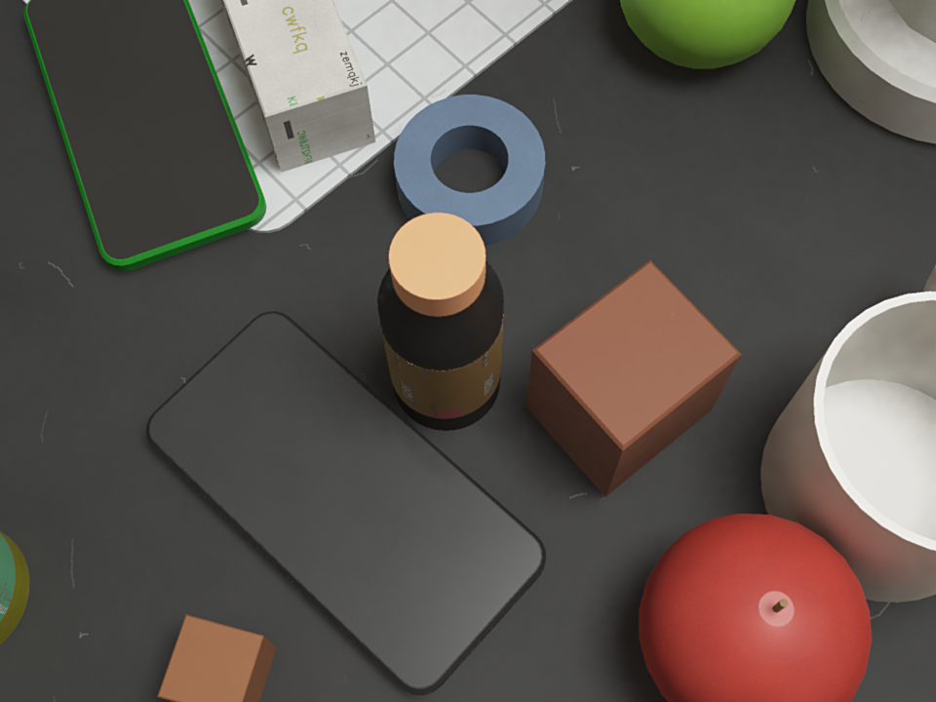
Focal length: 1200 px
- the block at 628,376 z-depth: 41.0 cm
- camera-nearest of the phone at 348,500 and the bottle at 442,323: The bottle
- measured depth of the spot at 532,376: 43.5 cm
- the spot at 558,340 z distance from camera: 41.5 cm
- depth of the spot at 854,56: 49.4 cm
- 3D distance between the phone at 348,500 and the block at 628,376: 11.7 cm
